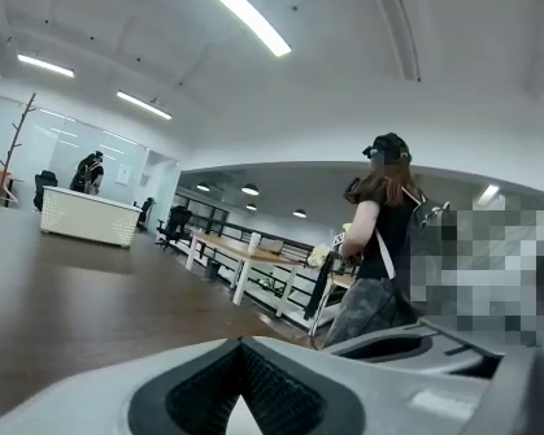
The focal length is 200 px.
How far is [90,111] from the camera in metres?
2.917

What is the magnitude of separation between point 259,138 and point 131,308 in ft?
11.803

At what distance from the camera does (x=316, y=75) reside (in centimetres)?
286.2

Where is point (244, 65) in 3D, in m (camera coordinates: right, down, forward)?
(-0.388, -2.659, 3.000)

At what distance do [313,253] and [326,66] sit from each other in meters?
2.782

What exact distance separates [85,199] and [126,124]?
4.637 m

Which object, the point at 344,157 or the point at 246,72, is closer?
the point at 344,157

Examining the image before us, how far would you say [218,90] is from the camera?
3724 mm

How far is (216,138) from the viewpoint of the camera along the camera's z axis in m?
4.306

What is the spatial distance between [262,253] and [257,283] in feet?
4.071

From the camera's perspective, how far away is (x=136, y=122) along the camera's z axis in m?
3.767

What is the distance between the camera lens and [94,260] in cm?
37.0

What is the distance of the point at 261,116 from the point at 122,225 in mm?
3546

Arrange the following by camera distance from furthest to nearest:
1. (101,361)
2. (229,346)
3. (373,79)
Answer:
(373,79) → (101,361) → (229,346)

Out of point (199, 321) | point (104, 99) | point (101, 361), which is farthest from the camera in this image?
point (104, 99)

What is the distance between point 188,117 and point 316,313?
5197 millimetres

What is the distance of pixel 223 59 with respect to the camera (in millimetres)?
2908

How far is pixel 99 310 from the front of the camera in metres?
0.206

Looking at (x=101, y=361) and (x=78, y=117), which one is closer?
(x=101, y=361)

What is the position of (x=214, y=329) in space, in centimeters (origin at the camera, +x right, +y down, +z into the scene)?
(-9.6, 19.4, 29.6)

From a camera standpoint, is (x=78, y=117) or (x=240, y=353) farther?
(x=78, y=117)

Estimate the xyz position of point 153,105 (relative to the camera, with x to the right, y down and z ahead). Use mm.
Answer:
(-2241, -2297, 3242)

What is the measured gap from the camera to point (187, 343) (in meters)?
0.228
